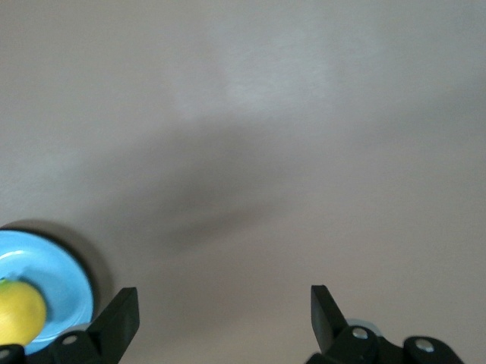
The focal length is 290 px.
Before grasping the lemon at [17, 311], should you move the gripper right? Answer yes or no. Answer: no
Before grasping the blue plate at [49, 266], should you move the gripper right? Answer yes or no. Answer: no
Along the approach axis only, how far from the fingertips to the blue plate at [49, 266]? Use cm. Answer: 23.0 cm
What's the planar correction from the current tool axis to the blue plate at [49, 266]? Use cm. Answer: left by 25.4 cm and down by 8.2 cm
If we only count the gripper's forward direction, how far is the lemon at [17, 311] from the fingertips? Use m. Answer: 0.186 m
